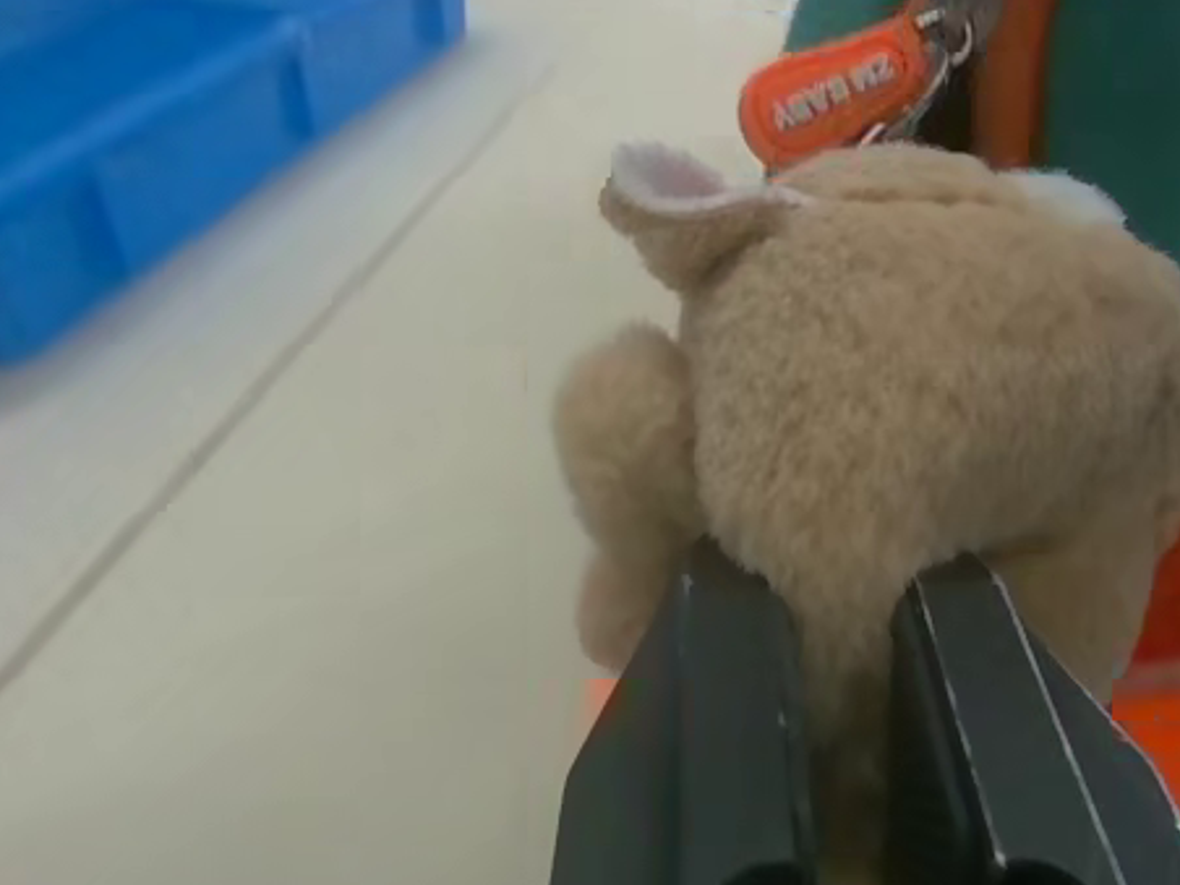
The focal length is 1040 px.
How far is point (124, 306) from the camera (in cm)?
34.8
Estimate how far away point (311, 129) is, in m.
0.439
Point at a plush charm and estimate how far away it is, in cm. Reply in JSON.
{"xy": [930, 358], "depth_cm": 8.3}
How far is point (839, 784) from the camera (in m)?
0.079
